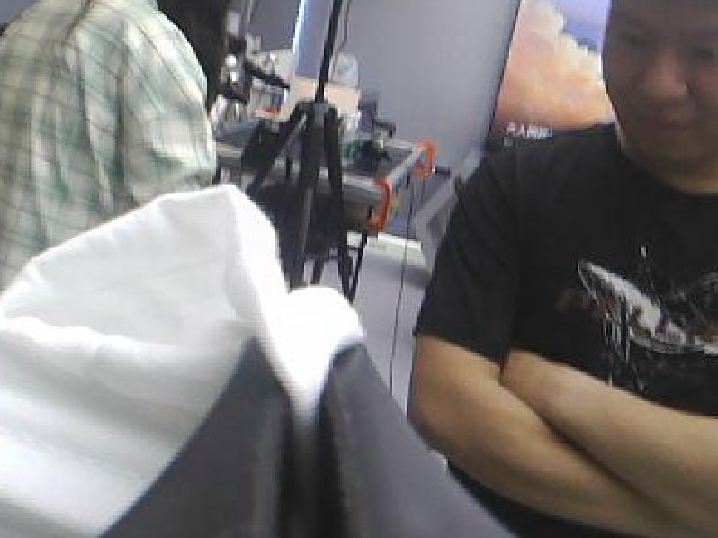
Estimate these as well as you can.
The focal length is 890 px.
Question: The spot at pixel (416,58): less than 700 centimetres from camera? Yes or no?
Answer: yes

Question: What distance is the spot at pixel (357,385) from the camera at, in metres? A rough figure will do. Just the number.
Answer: 0.11

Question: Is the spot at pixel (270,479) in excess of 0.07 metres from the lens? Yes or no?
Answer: yes

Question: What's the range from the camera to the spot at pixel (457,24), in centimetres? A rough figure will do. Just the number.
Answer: 380

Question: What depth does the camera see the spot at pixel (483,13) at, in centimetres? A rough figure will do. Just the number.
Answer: 376

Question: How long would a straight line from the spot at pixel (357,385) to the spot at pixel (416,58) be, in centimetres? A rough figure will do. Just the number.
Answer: 390

